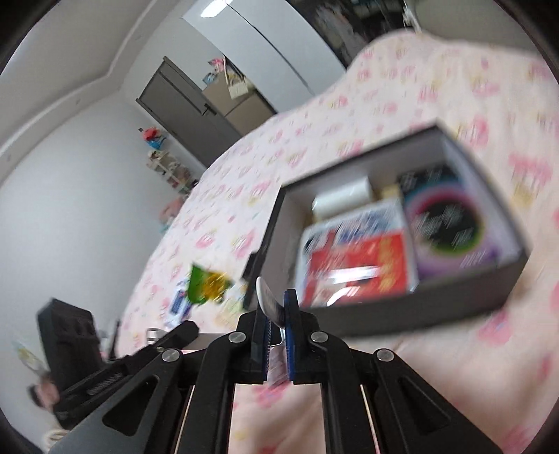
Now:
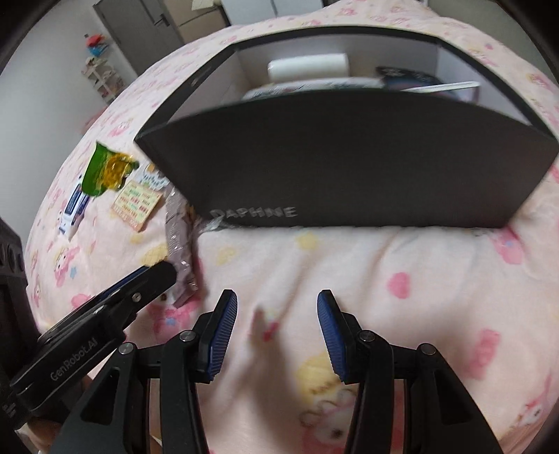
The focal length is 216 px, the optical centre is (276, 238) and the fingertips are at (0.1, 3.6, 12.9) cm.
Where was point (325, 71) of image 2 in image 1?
[355, 204]
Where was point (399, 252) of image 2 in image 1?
[405, 351]
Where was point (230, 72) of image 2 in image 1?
[287, 212]
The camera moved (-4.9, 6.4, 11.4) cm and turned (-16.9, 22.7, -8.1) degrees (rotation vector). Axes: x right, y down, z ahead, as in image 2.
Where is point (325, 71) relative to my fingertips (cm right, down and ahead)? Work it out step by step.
Match in image 1: (355, 204)
Lens distortion: too large to triangulate
Depth by eye ≈ 20.2 cm
Right of the camera ≈ 6.0 cm
Down from the camera ≈ -20.7 cm
From the fingertips = (right, down, depth) − fingertips = (6.0, -20.7, 20.2) − (0.1, 3.6, 12.9) = (5.9, -24.3, 7.3) cm
Between the fingers? no
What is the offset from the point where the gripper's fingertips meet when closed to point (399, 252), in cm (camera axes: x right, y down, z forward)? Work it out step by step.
Match in image 1: (405, 351)
Lens distortion: too large to triangulate
Depth by eye ≈ 13.4 cm
Right of the camera ≈ 8.7 cm
Down from the camera ≈ 0.9 cm
From the fingertips = (right, down, depth) − fingertips = (8.7, 0.9, 13.4) − (0.1, 3.6, 12.9) = (8.6, -2.7, 0.5) cm
Between the fingers? no
